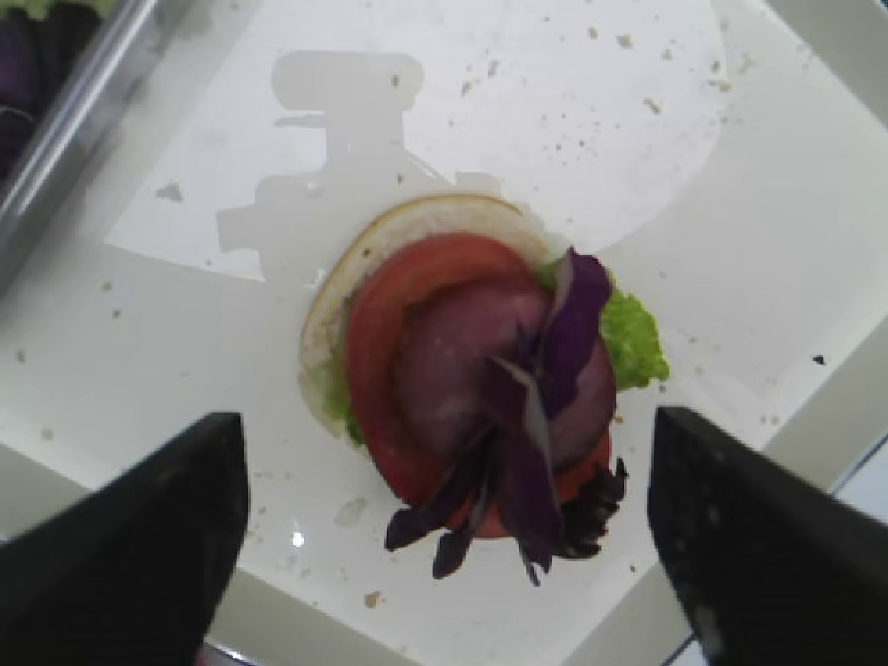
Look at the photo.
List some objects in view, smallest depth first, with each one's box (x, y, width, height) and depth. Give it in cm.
- metal container: [0, 0, 189, 296], 13.4 cm
- purple basil leaf: [484, 359, 79, 211], 15.4 cm
- purple basil leaf: [35, 3, 66, 104], 15.7 cm
- purple basil leaf: [0, 10, 43, 102], 15.9 cm
- purple basil leaf: [0, 108, 35, 77], 16.1 cm
- purple basil leaf: [513, 323, 24, 49], 16.5 cm
- purple basil leaf: [538, 248, 74, 171], 16.6 cm
- ham slice: [394, 279, 221, 191], 16.8 cm
- purple basil leaf: [556, 459, 71, 100], 17.2 cm
- red tomato slice: [345, 233, 264, 305], 17.5 cm
- purple basil leaf: [433, 468, 62, 111], 18.3 cm
- bread bun: [300, 194, 254, 242], 18.7 cm
- purple basil leaf: [384, 429, 107, 122], 18.9 cm
- green lettuce leaf: [309, 336, 56, 109], 18.9 cm
- green lettuce leaf: [537, 261, 133, 130], 19.6 cm

